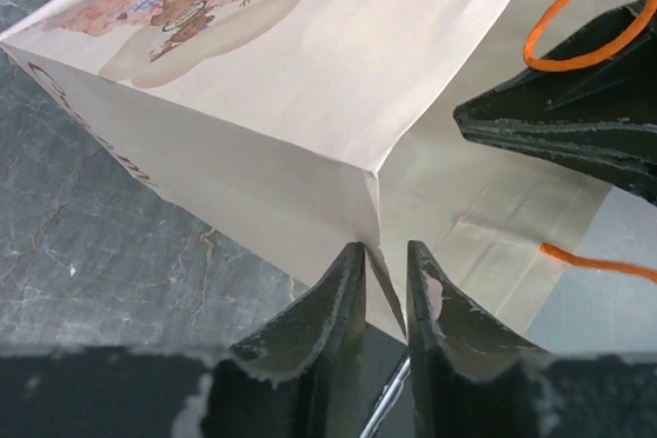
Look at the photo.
Question: How much left-right adjustment before the fingers are lined up with the paper bag at [252, 54]?
1: 38mm right
2: 38mm left
Answer: 2

Question: How far away along the pointing direction is the paper bag at [252, 54] from the gripper fingertips?
1: 31mm
2: 22mm
3: 44mm
Answer: 3

